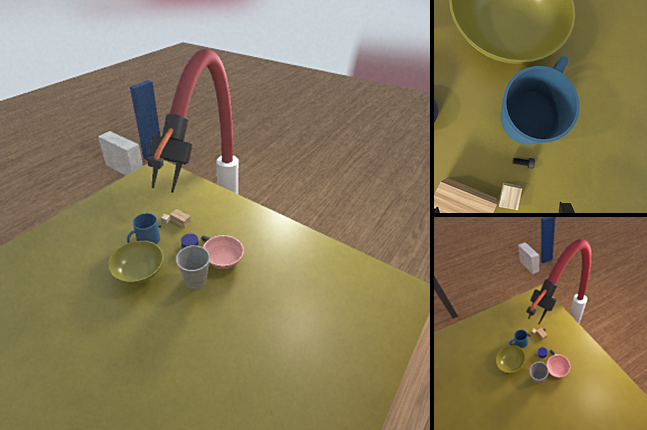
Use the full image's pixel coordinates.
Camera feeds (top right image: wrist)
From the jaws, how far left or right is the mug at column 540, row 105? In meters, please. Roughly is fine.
right by 0.04 meters
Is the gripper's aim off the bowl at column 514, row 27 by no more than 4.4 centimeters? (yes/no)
no
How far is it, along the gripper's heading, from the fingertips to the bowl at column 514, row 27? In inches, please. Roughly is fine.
about 9 inches
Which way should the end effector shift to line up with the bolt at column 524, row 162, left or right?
right
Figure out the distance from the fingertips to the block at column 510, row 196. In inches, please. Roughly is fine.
about 5 inches
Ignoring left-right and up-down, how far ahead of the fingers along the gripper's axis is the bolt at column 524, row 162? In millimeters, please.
about 120 millimeters
